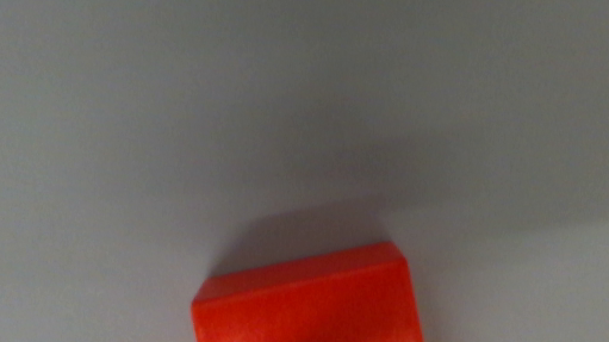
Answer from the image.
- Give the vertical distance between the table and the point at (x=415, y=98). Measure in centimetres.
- About 0 cm.
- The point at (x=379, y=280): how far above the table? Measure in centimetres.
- About 2 cm.
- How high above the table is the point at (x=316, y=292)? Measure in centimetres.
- About 2 cm.
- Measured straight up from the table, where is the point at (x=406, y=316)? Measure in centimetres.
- About 2 cm.
